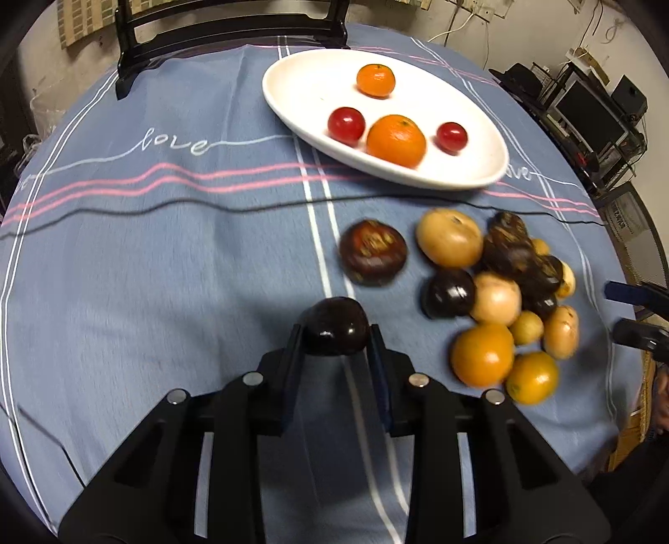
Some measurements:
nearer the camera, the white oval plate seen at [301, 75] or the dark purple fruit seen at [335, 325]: dark purple fruit
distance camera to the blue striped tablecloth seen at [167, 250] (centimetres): 13.2
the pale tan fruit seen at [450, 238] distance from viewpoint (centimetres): 14.3
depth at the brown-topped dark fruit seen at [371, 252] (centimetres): 13.9
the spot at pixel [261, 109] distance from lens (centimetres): 20.4
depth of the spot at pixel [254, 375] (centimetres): 7.9
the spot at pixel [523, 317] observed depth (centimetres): 14.4
